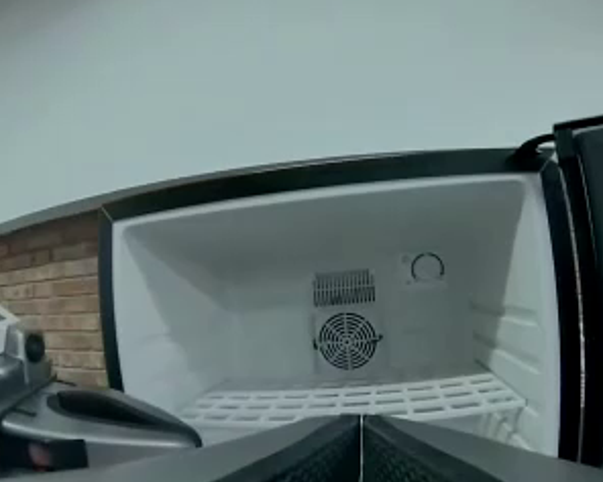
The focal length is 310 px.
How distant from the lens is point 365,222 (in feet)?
0.990

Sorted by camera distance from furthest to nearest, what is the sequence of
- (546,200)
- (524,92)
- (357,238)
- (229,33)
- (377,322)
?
(229,33), (524,92), (377,322), (357,238), (546,200)

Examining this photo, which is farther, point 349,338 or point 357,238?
point 349,338

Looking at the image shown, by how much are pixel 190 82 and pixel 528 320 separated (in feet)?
2.997

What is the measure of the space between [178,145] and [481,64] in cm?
79.7

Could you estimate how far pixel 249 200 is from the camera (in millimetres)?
256

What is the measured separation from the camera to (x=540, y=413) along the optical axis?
183 mm

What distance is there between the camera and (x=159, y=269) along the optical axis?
13.15 inches

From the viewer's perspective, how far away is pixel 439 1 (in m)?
0.690

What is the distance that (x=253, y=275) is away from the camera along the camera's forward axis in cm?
47.2

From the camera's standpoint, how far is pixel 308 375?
1.409 feet

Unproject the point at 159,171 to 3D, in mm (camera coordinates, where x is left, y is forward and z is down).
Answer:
(362, 775, -175)

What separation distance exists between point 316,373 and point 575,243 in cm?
37.1

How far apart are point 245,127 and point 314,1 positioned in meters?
0.429

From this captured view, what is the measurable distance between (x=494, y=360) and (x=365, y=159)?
0.266m

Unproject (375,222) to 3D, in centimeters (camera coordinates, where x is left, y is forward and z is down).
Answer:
(-7.4, 30.2, -1.9)

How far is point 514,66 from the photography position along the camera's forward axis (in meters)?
0.625

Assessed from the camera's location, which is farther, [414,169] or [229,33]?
[229,33]

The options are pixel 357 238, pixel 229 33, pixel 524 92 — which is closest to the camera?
pixel 357 238

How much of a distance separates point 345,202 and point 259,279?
0.846 feet

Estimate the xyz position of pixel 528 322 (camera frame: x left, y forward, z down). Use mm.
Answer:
(-192, 212, 70)

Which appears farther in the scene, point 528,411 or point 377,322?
point 377,322

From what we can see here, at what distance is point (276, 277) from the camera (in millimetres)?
464
